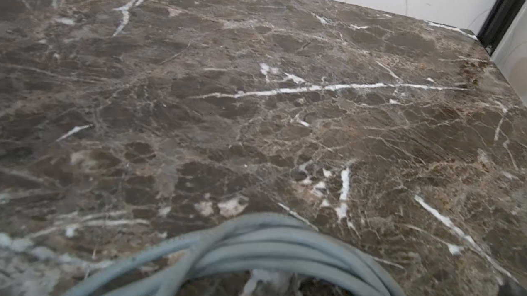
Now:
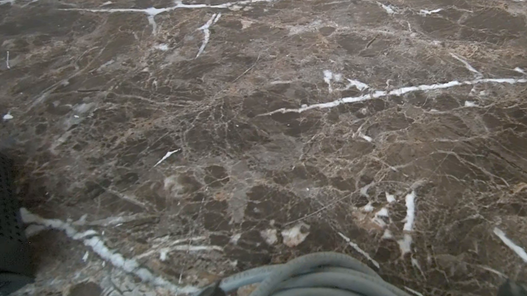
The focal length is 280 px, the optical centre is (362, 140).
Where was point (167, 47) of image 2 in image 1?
[72, 21]
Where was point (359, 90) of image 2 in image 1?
[296, 83]
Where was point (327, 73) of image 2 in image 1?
[264, 66]
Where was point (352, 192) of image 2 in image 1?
[291, 168]
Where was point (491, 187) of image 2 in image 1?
[411, 165]
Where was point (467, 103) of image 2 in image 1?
[391, 100]
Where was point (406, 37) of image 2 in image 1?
[338, 45]
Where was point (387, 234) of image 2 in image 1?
[325, 203]
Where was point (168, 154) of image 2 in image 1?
[75, 129]
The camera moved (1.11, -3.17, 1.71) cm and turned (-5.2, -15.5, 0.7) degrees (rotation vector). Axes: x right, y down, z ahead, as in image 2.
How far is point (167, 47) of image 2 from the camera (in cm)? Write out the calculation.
Same point in image 1: (72, 21)
Lens distortion: small, but non-square pixels can throw off triangulation
Depth by eye ~ 26.6 cm
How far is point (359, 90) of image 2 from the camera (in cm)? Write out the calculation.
Same point in image 1: (296, 83)
Lens distortion: small
Corrected for the turn = (296, 83) rotated by (5.2, 15.5, -0.7) degrees = (372, 58)
Shift in y = 58 - 90 = -32 px
Pixels from centre = 58 - 140 = -82 px
Depth = (focal length * move down - pixels from centre * move ahead) / shift = (280 * (-3.17) - (-82) * 1.71) / (-32) = (-887.6 - (-140.22)) / (-32) = -747.38 / (-32) = 23.4 cm
